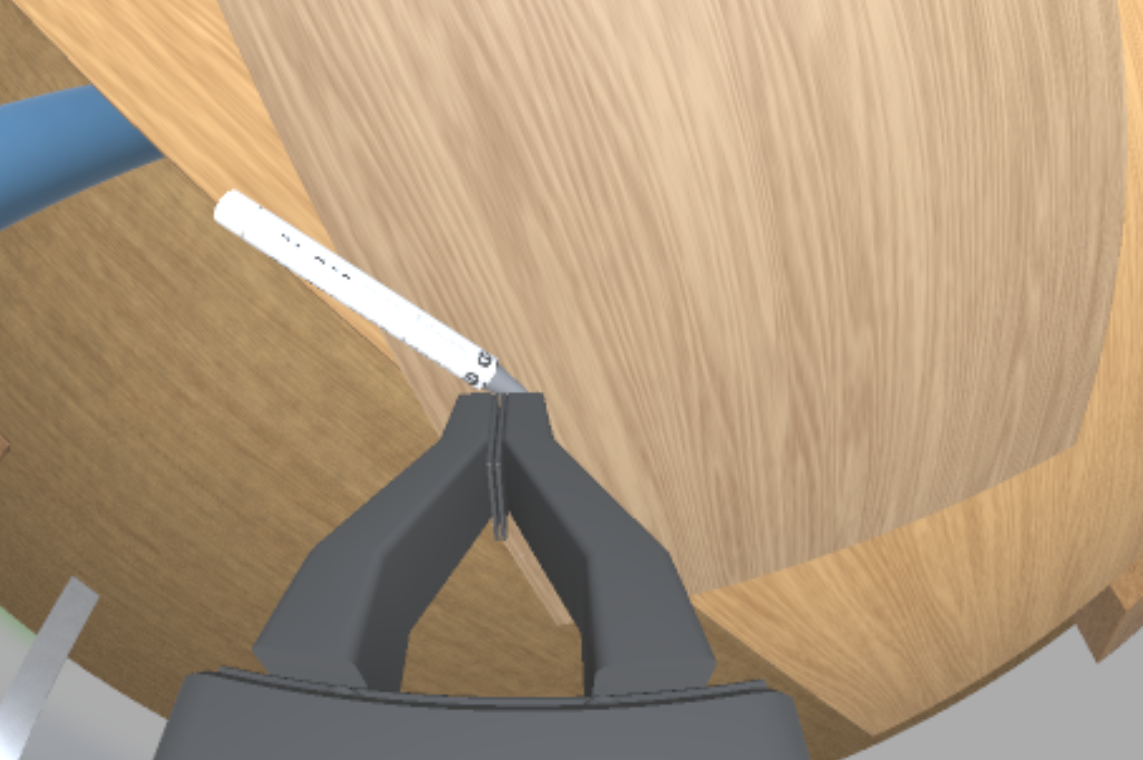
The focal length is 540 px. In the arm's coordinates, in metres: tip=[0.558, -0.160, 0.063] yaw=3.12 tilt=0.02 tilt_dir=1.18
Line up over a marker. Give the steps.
Marker: at (363, 293)
Where the gripper would land: (511, 342)
Error right in the picture ≈ -0.043 m
Error up in the picture ≈ 0.024 m
Picture right, in the arm's axes = (cos(yaw), sin(yaw)) = (cos(3.12), sin(3.12)) = (-1.000, 0.022)
Picture up, in the arm's axes = (-sin(yaw), cos(yaw)) = (-0.022, -1.000)
Move = error right · picture right + error up · picture up = -0.043 · (-1.000, 0.022) + 0.024 · (-0.022, -1.000) = (0.042, -0.025) m
Target = tip + move = (0.558, -0.160) + (0.042, -0.025) = (0.600, -0.185) m
Length of the move = √(0.042² + (-0.025)²) = 0.049 m
Lined up before moving (within 0.02 m)? 0.049 ≥ 0.02, so no
